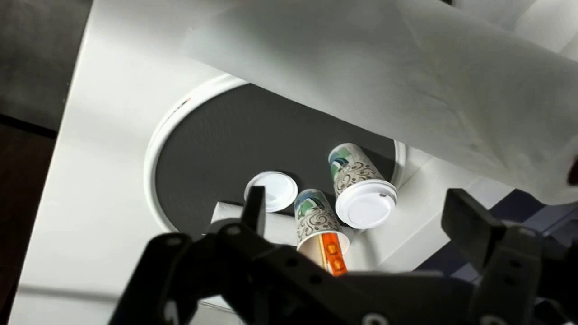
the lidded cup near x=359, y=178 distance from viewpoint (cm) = 47.1
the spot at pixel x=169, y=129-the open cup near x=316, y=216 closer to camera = spot at pixel x=169, y=129
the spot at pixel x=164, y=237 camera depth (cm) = 10.7
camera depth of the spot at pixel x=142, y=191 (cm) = 56.7
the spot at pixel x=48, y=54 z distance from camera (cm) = 126.6
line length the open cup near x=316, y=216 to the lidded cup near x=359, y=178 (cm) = 11.4
